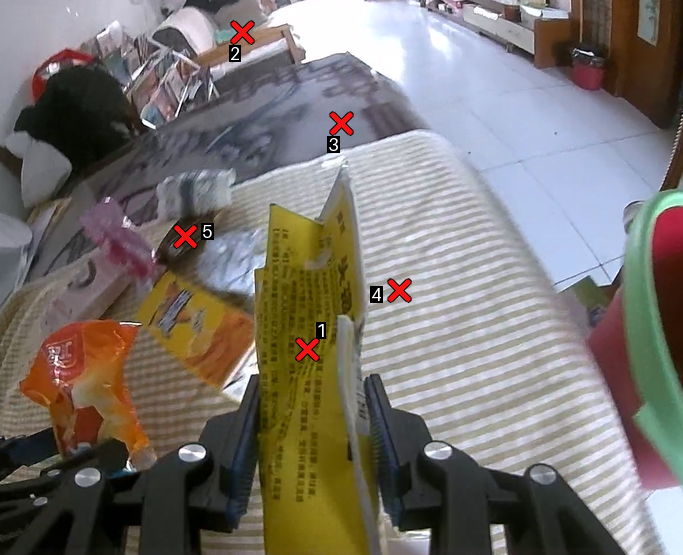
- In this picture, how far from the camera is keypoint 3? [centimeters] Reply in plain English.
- Keypoint 3 lies at roughly 43.5 centimetres from the camera.
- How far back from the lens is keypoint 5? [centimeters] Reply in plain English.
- The camera sees keypoint 5 at a depth of 33.9 centimetres.
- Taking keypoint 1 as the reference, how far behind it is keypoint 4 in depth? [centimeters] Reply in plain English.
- The offset in depth of keypoint 4 relative to keypoint 1 is 16.4 centimetres.
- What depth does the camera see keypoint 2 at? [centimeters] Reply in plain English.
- The photo places keypoint 2 at a depth of 208.5 centimetres.
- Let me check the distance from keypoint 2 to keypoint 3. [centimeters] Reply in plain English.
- The distance separating keypoint 2 and keypoint 3 is roughly 239.5 centimetres.
